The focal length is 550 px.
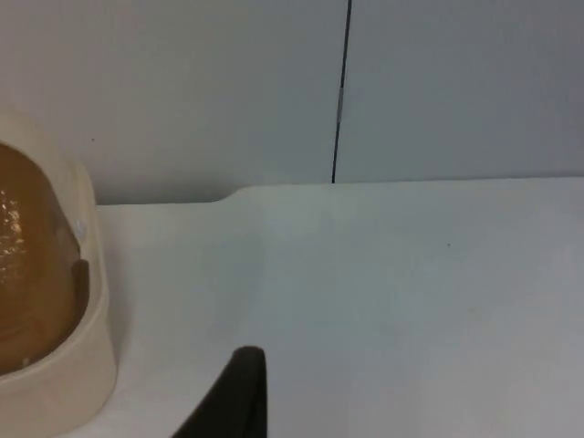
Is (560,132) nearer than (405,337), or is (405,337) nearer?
(405,337)

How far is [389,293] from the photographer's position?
609 mm

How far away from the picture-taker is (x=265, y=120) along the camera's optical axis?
0.655 meters

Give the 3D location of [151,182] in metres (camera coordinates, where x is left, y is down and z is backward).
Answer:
(0.181, -0.067, -0.721)

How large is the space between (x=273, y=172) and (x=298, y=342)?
245 mm

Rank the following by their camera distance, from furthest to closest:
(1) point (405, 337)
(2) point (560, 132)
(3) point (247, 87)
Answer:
(2) point (560, 132) → (3) point (247, 87) → (1) point (405, 337)

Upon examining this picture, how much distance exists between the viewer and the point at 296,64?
23.62 inches

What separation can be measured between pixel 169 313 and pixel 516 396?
352 mm

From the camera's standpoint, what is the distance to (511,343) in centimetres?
56.5

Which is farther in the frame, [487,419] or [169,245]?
[169,245]

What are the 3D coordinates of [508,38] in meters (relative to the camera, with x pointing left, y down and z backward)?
(-0.228, -0.206, -0.588)

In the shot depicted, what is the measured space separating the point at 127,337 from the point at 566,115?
562 mm

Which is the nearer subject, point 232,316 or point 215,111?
point 232,316

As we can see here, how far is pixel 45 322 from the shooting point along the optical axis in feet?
1.347

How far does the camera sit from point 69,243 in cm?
45.6

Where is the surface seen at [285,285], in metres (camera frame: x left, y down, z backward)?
(0.006, 0.056, -0.617)

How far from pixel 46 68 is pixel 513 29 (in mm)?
491

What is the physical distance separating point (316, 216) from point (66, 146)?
0.314 m

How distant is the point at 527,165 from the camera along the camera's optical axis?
728mm

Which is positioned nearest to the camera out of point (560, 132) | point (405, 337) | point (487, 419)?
point (487, 419)

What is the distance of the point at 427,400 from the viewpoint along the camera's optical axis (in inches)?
20.57

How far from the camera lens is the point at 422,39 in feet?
1.916

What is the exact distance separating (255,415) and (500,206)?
67.6 cm
